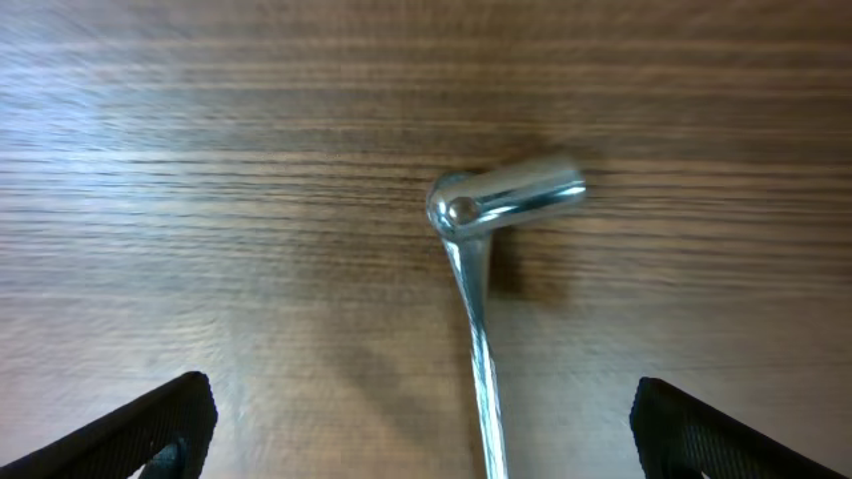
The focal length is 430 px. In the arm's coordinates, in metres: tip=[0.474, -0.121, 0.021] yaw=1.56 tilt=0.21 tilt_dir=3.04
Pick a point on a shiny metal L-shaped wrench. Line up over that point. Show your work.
Shiny metal L-shaped wrench: pixel (525, 192)
Spot straight below the gripper: (420, 341)
Offset right in the image ≈ 0.025 m
Offset up in the image ≈ 0.043 m
Image right, in the arm's axes = (cos(yaw), sin(yaw)) = (cos(1.56), sin(1.56)) = (0.011, 1.000)
Image up, in the arm's axes = (-sin(yaw), cos(yaw)) = (-1.000, 0.011)
Move = offset right * image right + offset up * image up = 0.025 * (0.011, 1.000) + 0.043 * (-1.000, 0.011) = (-0.043, 0.025) m
Target = tip + move = (0.474, -0.121) + (-0.043, 0.025) = (0.431, -0.096) m
Distance to move = sqrt((-0.043)^2 + 0.025^2) = 0.050 m
Lined up before the move (within 0.02 m)? 0.050 >= 0.02, so no
